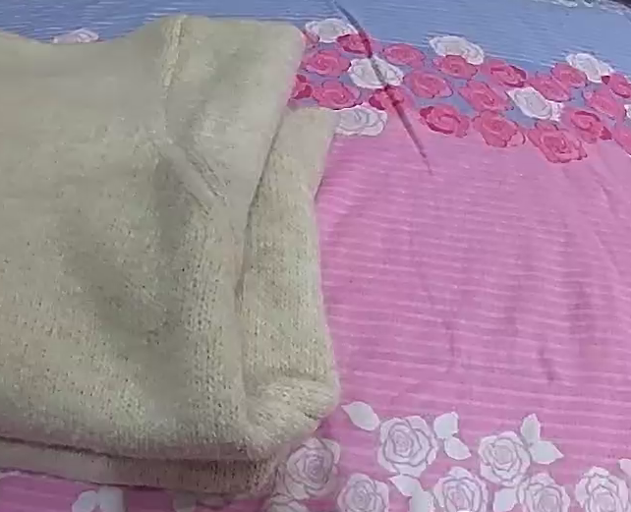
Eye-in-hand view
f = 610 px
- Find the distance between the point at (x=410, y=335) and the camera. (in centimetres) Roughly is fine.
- Depth: 26 cm.
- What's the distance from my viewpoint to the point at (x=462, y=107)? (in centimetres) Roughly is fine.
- The depth is 37 cm.
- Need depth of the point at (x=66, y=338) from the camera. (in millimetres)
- It's about 177 mm away.
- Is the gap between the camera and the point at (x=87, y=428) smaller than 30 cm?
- yes
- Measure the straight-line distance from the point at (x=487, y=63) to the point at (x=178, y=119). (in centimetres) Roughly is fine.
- That's roughly 26 cm.
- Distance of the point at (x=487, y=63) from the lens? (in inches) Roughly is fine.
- It's about 16 in away.
